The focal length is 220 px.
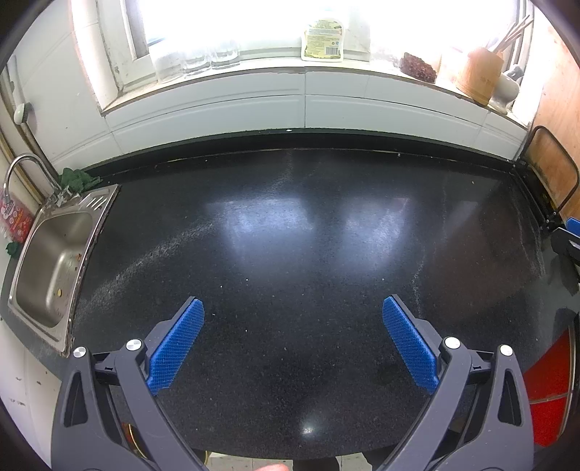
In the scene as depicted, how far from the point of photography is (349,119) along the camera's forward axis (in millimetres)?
387

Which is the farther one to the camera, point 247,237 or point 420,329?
point 247,237

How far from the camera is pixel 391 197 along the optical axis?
1.165ft

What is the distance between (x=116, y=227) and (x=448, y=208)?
0.635 m

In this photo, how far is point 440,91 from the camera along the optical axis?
11.92 inches

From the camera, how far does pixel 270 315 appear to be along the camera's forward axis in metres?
0.254

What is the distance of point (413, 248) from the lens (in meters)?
0.299

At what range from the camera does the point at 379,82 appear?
1.028ft

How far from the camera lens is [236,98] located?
13.51 inches

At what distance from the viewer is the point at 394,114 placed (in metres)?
0.368

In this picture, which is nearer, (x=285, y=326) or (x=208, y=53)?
(x=285, y=326)

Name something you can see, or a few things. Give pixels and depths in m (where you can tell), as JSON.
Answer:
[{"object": "black countertop", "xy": [290, 236], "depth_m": 0.316}, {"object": "green cloth", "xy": [78, 179]}, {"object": "steel sink", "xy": [54, 261]}]

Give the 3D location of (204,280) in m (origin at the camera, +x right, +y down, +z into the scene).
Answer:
(-0.116, 0.061, 0.278)

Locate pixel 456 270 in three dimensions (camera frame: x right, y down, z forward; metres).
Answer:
(0.259, 0.055, 0.275)

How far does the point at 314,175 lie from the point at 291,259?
0.561 feet

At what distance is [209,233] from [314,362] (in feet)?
0.759

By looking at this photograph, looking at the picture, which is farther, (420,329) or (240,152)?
(240,152)

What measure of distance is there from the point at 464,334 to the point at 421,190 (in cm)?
26.9
